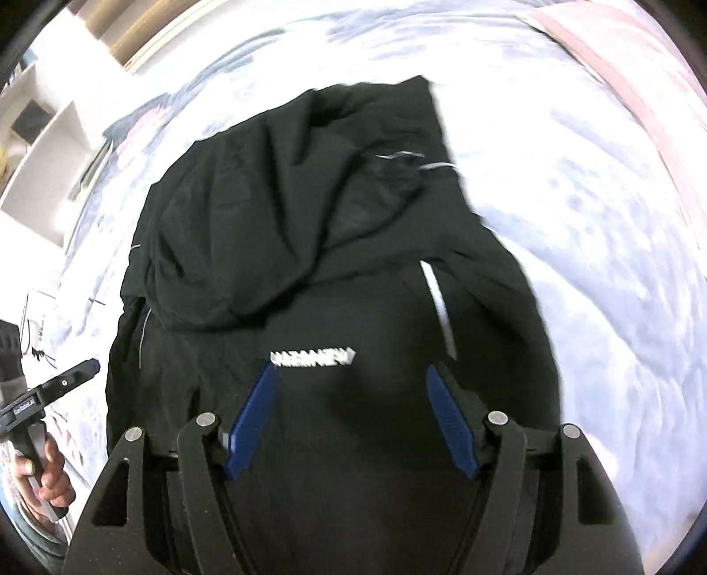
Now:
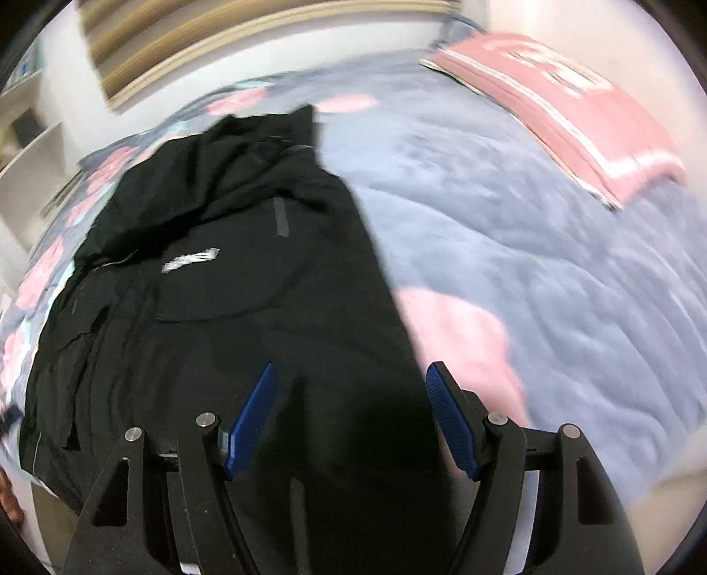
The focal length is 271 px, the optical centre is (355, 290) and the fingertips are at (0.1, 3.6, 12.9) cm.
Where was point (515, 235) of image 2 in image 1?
[650, 353]
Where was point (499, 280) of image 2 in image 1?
[628, 420]
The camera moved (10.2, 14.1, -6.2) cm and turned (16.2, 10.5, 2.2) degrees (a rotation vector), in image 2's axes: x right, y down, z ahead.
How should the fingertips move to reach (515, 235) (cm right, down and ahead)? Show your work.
Match in image 1: (650, 353)
Lens distortion: too large to triangulate
Estimated depth ~ 21.7 cm
Right of the camera ~ 14.9 cm
Down from the camera ~ -5.2 cm
From the fingertips = (right, down, depth) - fingertips = (14.9, -5.2, 21.7) - (0.1, 3.6, 12.9) = (14.8, -8.8, 8.8) cm
Between the fingers? no
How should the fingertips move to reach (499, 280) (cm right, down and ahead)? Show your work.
Match in image 1: (628, 420)
Lens distortion: too large to triangulate
Estimated depth ~ 18.2 cm
Right of the camera ~ 10.7 cm
Down from the camera ~ -0.8 cm
From the fingertips = (right, down, depth) - fingertips = (10.7, -0.8, 18.2) - (0.1, 3.6, 12.9) = (10.6, -4.4, 5.3) cm
Between the fingers? no
